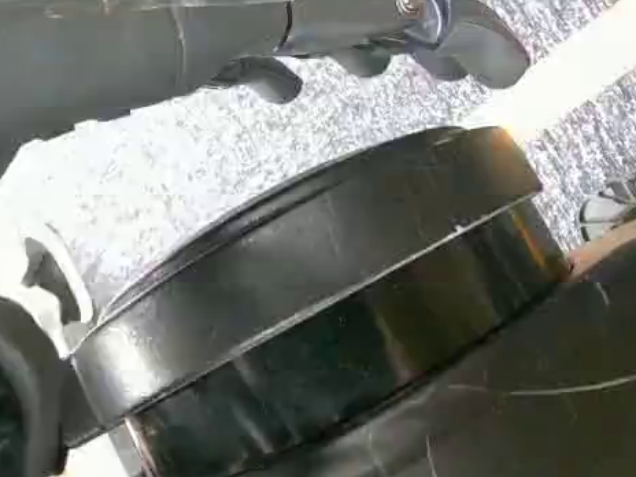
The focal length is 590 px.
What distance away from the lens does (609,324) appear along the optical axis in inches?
3.08

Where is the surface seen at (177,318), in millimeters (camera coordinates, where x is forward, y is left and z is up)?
(80, 18, -11)

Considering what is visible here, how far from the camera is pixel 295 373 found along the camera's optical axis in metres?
0.078

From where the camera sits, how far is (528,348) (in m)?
0.076

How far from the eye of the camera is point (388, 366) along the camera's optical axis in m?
0.077

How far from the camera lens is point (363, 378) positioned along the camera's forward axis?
0.077 m

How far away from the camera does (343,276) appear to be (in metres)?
0.076

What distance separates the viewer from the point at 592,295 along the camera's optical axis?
7.9cm

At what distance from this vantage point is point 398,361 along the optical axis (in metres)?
0.077

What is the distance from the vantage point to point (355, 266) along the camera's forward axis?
0.251 ft
